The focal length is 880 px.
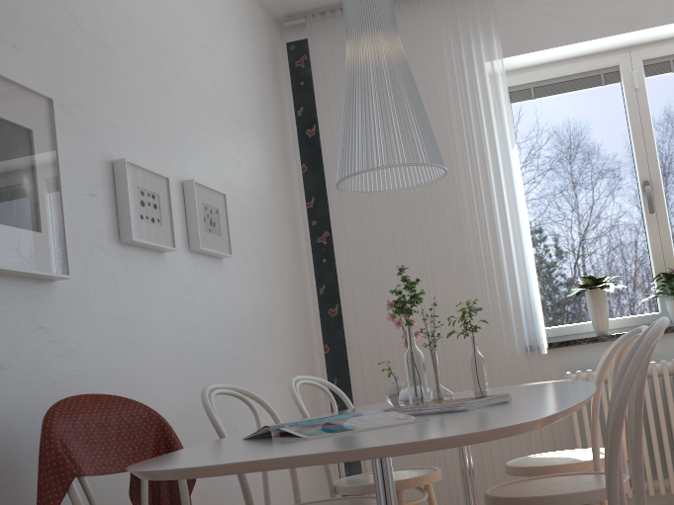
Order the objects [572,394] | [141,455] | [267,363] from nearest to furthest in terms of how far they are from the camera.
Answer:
[572,394]
[141,455]
[267,363]

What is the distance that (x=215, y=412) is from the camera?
2551mm

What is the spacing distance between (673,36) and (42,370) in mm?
3668

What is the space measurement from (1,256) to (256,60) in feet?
8.32

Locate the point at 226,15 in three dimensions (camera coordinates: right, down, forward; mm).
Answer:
(-516, -1110, 4188)

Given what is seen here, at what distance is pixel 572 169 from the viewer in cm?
470

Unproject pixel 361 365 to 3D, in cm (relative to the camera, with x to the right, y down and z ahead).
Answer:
(13, 59, 456)

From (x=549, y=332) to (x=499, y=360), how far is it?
1.34 ft

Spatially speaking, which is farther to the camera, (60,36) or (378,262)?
(378,262)

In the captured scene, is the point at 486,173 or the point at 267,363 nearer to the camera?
the point at 267,363

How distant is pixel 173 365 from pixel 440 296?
70.3 inches

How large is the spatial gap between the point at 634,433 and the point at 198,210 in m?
2.10

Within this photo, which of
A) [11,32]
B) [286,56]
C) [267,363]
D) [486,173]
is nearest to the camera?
[11,32]

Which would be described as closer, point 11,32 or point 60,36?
point 11,32

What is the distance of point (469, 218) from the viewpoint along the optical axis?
4.48 meters

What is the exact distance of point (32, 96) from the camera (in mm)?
2459

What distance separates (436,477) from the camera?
305 cm

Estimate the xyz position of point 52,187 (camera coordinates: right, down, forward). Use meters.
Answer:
(-0.78, -0.18, 2.48)

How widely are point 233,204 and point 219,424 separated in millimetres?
1569

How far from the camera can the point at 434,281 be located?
4.50m

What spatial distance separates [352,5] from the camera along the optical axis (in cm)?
229

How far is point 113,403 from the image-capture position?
2.25 metres

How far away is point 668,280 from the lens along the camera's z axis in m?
4.27
